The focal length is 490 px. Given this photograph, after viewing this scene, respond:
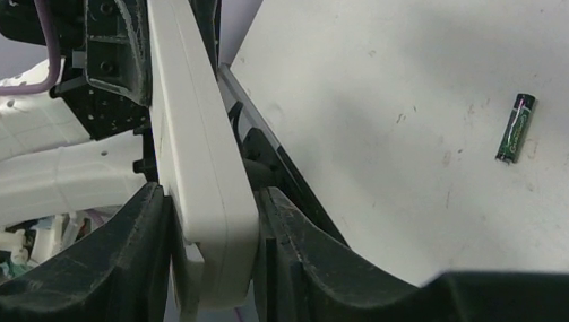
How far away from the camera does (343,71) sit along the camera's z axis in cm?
49.4

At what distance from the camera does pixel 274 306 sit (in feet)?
0.378

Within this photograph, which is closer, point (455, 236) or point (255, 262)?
point (255, 262)

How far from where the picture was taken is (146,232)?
0.344 ft

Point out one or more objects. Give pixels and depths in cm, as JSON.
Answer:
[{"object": "bar", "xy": [192, 133], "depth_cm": 14.5}, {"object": "black battery", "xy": [516, 128], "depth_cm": 31.9}]

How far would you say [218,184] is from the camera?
0.429ft

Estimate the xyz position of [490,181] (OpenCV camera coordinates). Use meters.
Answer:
(0.129, 0.012, 0.331)

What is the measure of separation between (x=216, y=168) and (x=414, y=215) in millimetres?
268

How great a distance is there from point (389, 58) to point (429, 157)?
109 mm

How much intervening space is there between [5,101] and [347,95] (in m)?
0.304

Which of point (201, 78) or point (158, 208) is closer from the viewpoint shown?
point (158, 208)

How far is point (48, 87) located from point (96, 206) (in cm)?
13.4

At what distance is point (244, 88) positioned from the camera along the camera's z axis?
675mm

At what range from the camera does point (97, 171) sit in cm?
42.7

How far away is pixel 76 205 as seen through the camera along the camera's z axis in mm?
440

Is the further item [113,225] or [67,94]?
[67,94]

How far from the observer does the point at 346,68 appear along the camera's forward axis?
0.491 metres

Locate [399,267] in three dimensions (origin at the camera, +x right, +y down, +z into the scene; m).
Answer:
(0.082, 0.077, 0.375)
